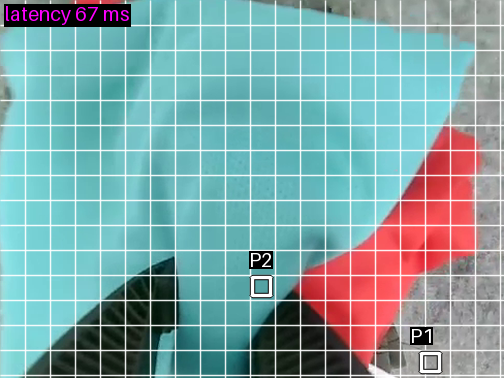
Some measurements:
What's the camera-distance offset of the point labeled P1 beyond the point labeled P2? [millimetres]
Around 113 mm, I think.

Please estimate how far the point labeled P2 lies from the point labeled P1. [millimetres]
approx 153 mm

